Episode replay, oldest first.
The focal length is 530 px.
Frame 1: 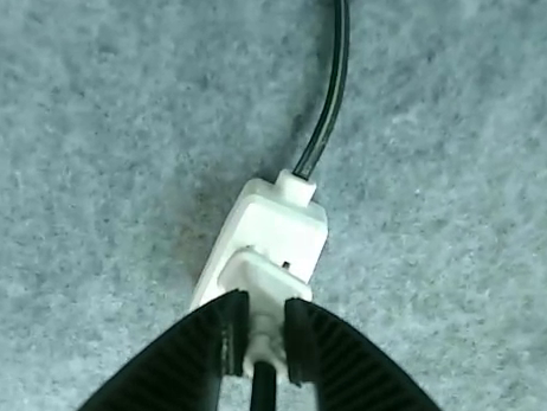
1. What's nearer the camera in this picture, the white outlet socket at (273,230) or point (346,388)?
Point (346,388)
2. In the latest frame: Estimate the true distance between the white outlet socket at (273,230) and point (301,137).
3.0 cm
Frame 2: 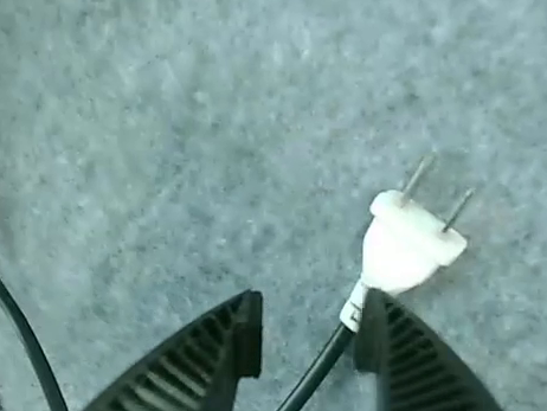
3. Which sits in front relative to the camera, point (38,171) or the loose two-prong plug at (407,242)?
The loose two-prong plug at (407,242)
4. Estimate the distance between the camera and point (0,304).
22.9 cm
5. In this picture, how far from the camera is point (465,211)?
13.0 cm
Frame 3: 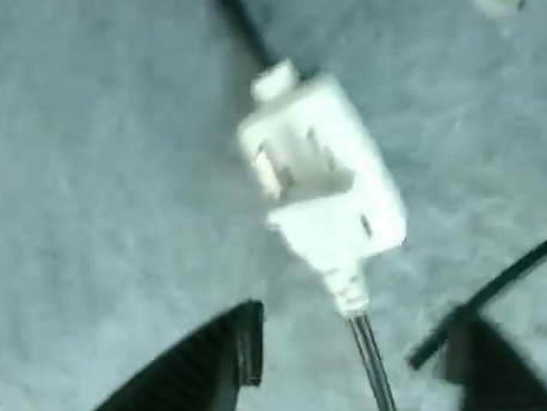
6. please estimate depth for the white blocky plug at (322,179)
14.2 cm
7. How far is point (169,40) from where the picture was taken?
14.9 cm
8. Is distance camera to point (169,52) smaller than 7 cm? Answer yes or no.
No
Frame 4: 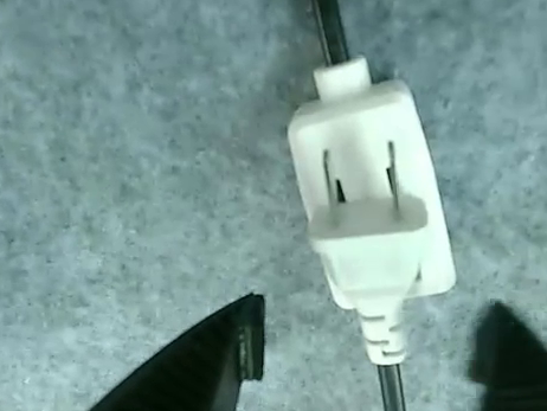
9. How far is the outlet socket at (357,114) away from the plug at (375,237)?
2.7 cm
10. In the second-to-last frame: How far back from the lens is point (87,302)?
20.3 cm
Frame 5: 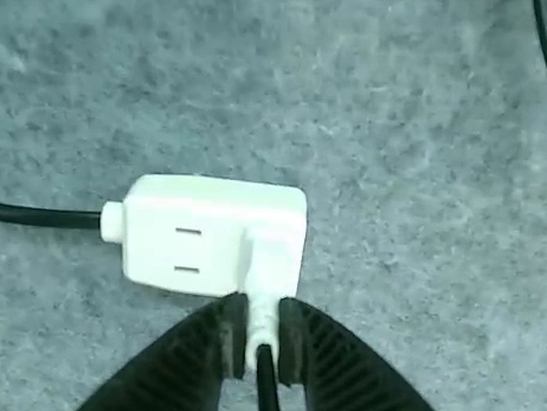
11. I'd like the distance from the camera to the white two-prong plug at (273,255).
13.1 cm
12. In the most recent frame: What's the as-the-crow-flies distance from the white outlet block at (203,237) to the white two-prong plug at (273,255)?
2.2 cm
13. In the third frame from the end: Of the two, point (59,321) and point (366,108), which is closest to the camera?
Point (366,108)
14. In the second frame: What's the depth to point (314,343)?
15.8 cm
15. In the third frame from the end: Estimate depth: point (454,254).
16.3 cm
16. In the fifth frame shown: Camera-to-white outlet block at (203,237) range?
14.2 cm
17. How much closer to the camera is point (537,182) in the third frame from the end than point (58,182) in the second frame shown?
5.7 cm
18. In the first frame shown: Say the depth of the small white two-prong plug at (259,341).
12.2 cm
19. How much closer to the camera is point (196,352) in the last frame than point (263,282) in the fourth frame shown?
4.8 cm
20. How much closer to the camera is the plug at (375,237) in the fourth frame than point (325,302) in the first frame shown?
6.7 cm
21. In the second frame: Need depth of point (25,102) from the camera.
20.5 cm
